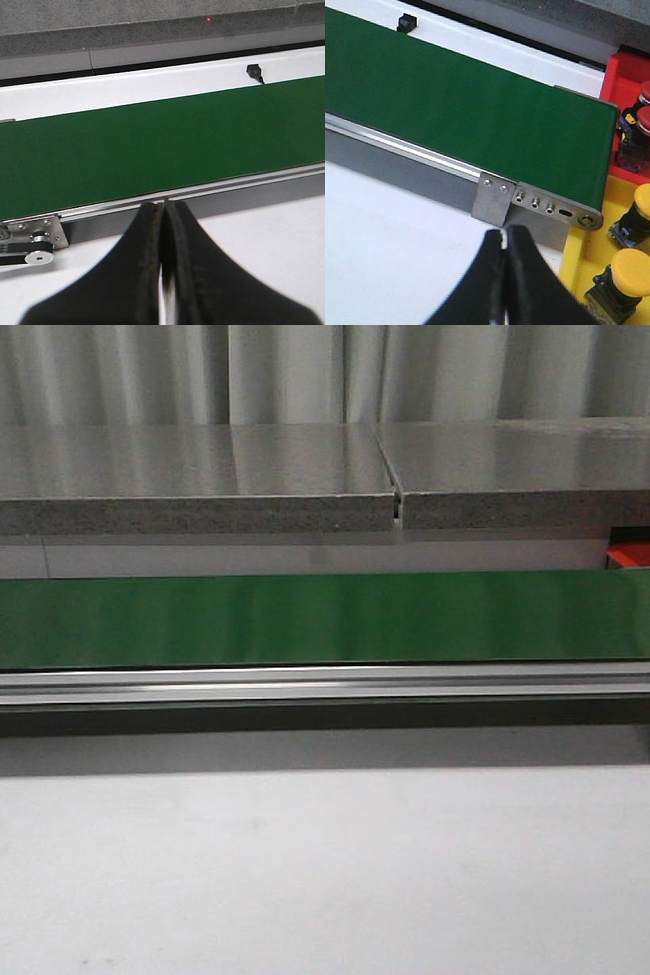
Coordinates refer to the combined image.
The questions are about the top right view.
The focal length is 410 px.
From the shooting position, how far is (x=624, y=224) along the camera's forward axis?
1.267 feet

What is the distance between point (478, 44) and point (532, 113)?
238mm

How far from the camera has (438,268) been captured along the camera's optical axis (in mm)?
367

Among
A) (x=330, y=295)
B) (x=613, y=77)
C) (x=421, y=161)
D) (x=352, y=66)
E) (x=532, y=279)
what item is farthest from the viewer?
(x=613, y=77)

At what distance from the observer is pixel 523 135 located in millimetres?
394

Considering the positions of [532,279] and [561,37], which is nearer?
[532,279]

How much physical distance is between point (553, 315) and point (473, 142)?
1.017 feet

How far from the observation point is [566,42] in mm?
609

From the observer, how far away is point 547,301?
0.252 ft

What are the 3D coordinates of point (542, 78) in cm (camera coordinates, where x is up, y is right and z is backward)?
(11.9, 7.8, -57.8)

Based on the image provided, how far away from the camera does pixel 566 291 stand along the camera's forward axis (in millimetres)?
81

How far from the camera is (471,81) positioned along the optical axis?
43.5cm

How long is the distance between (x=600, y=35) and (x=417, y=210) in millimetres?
359

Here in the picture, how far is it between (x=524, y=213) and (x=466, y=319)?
0.350 meters

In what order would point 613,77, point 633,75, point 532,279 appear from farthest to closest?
point 633,75, point 613,77, point 532,279

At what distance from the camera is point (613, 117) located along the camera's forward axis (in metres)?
0.438

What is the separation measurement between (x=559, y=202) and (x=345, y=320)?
0.194 meters

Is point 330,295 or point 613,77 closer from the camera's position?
point 330,295

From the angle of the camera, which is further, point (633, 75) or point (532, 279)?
point (633, 75)

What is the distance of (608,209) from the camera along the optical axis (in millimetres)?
440

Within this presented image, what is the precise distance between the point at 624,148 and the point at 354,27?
0.334 metres

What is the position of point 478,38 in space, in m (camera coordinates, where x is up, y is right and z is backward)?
(0.188, -0.013, -0.620)

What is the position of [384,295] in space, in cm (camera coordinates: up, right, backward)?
(-10.8, -8.4, -34.6)
